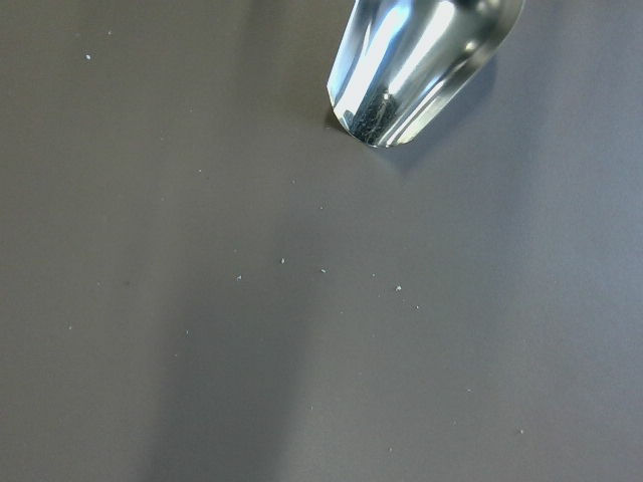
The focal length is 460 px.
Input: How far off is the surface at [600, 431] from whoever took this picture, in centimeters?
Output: 30.0 centimeters
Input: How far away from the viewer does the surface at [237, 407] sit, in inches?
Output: 12.3 inches
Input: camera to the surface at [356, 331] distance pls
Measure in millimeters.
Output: 313 millimeters
